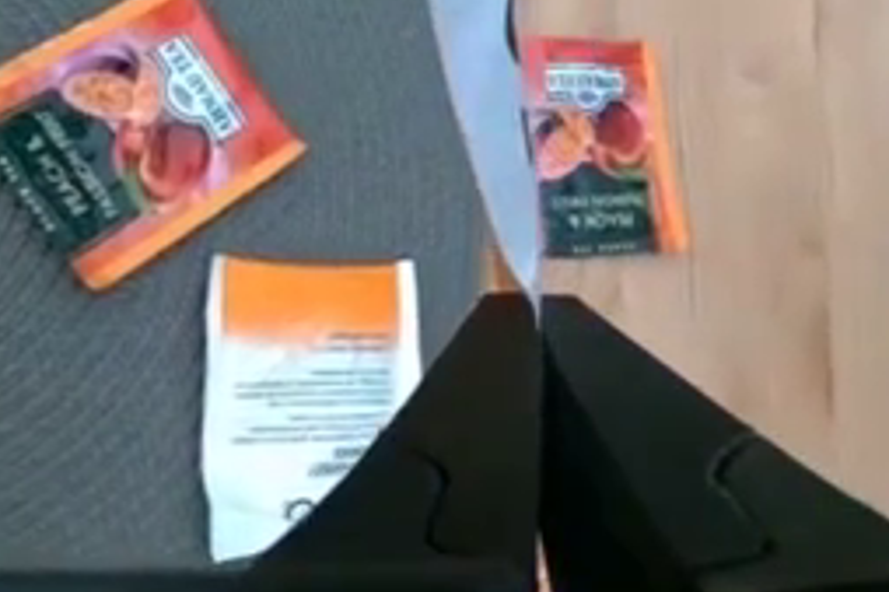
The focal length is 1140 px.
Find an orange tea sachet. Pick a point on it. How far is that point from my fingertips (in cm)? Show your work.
Where the fingertips would meet: at (537, 355), depth ≈ 11.0 cm
Orange tea sachet: at (131, 131), depth ≈ 31.5 cm
Forward = object depth - fingertip depth = 31.5 - 11.0 = 20.5 cm
Right of the fingertips ≈ -9.4 cm
Down from the fingertips ≈ -2.6 cm
Distance = sqrt(forward^2 + right^2 + down^2) = sqrt(20.5^2 + (-9.4)^2 + (-2.6)^2) = 22.7 cm
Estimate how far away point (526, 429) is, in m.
0.077
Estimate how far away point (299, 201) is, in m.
0.337
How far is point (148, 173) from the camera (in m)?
0.316
